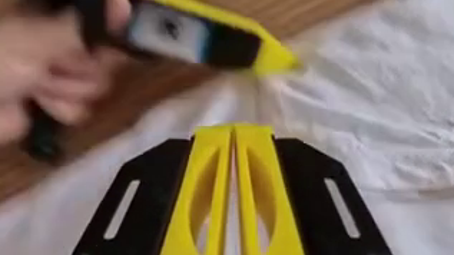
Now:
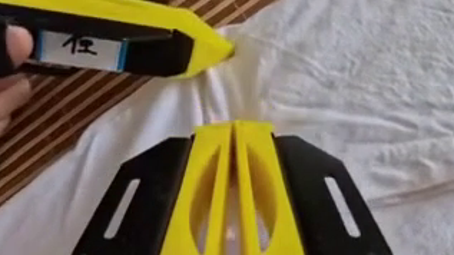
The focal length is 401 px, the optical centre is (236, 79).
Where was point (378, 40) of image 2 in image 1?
[411, 64]
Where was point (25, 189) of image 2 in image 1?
[78, 158]
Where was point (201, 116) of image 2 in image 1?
[251, 112]
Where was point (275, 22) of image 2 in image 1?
[324, 39]
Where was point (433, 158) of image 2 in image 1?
[451, 164]
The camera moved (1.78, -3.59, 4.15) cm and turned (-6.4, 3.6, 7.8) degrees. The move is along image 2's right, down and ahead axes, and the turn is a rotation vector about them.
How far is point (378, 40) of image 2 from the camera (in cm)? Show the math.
Match in image 1: (411, 64)
Lens distortion: too large to triangulate
Depth ≈ 25.9 cm
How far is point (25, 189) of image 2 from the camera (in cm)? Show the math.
Match in image 1: (78, 158)
Lens distortion: too large to triangulate
Depth ≈ 29.1 cm
